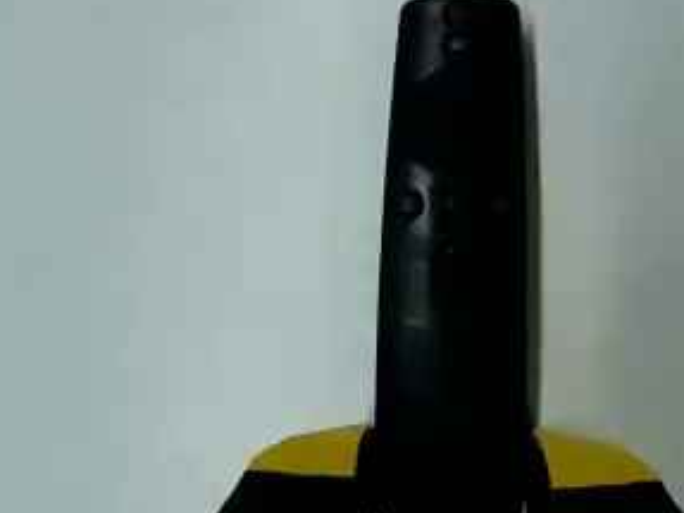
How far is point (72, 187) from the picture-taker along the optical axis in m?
0.18

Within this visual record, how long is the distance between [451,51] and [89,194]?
14.2 centimetres

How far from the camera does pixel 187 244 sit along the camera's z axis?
16.2cm

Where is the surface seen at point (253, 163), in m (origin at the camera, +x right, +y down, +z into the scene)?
(-0.029, -0.029, 0.160)

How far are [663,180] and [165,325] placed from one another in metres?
0.16

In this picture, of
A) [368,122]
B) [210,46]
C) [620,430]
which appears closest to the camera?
[620,430]

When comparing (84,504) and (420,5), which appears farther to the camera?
(84,504)

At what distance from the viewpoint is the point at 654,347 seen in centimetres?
12.0

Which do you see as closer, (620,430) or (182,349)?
(620,430)

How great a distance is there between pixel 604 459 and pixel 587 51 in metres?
0.12

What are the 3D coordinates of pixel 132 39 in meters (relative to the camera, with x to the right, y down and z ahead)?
(-0.092, -0.084, 0.185)

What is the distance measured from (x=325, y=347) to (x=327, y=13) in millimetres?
111

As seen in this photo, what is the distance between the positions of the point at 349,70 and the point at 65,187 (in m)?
0.12

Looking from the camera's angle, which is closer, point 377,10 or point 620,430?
point 620,430

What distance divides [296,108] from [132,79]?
77 mm

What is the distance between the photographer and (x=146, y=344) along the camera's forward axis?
162 millimetres

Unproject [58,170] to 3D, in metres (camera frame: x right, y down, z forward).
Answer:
(-0.120, -0.029, 0.185)

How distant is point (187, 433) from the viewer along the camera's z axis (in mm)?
154

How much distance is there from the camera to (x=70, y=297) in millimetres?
174

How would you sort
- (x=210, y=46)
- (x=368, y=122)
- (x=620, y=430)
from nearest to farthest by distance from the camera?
(x=620, y=430) < (x=368, y=122) < (x=210, y=46)

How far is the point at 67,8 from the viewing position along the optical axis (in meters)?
0.20

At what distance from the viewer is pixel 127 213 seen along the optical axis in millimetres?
171

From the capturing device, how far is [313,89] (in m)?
0.16
